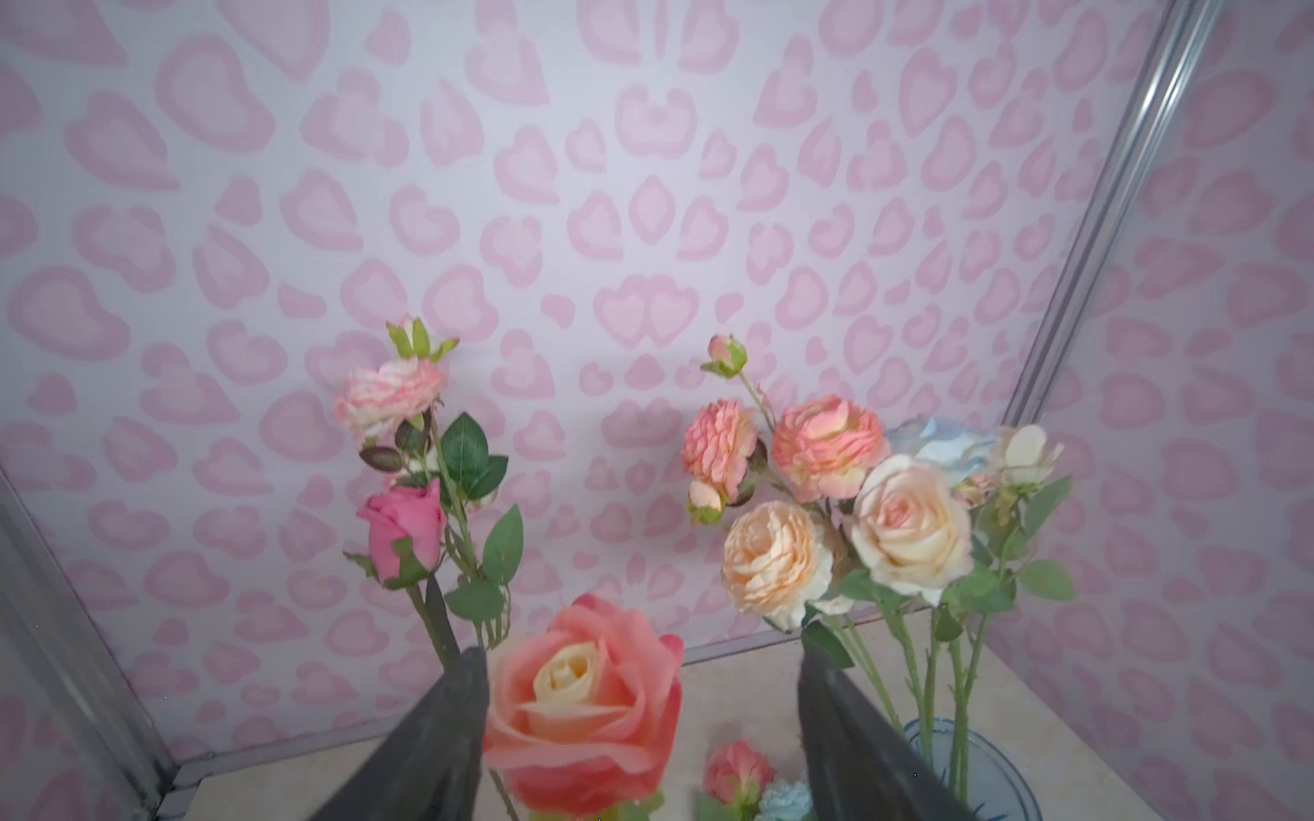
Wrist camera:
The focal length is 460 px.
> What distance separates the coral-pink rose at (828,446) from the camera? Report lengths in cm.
I'd estimate 30.0 cm.
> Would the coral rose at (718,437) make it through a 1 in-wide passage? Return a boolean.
false
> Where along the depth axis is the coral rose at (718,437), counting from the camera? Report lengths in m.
I'd estimate 0.343 m.
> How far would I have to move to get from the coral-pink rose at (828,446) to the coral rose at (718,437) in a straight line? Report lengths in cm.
It comes to 7.8 cm.
